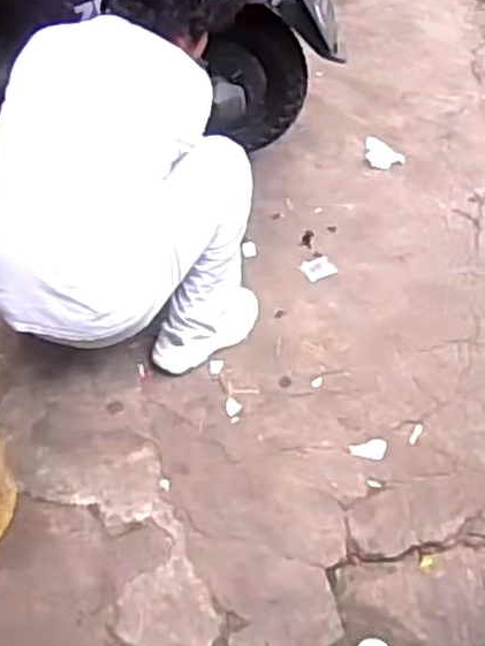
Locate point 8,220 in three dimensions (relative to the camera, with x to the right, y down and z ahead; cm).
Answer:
(-45.0, -19.9, 154.8)

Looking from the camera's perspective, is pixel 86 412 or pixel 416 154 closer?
pixel 86 412

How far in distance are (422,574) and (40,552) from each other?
68.8 centimetres

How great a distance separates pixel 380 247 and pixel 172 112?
696mm

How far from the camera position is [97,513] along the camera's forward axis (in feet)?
5.152

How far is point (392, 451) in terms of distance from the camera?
1.650 metres

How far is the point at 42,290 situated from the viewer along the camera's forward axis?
1.541 metres

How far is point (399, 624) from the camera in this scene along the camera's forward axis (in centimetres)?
144.1

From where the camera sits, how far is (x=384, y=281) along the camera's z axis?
193.9 centimetres

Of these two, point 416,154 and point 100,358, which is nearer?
point 100,358

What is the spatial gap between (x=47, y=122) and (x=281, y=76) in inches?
29.18

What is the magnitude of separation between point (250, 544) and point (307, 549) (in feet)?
0.336

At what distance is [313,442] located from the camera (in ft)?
5.437

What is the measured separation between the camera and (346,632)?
1431 millimetres

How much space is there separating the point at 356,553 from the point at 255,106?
3.700 ft

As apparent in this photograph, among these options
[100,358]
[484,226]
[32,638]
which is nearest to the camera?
[32,638]

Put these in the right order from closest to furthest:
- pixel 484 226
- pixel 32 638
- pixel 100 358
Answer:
1. pixel 32 638
2. pixel 100 358
3. pixel 484 226

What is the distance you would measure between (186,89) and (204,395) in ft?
2.098

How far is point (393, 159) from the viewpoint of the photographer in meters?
2.189

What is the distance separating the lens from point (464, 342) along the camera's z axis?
1.820 metres

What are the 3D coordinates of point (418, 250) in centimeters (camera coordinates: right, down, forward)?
(43.6, -18.2, 200.0)

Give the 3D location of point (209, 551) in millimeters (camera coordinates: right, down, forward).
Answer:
(-60, 407, 1508)

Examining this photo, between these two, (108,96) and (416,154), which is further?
(416,154)
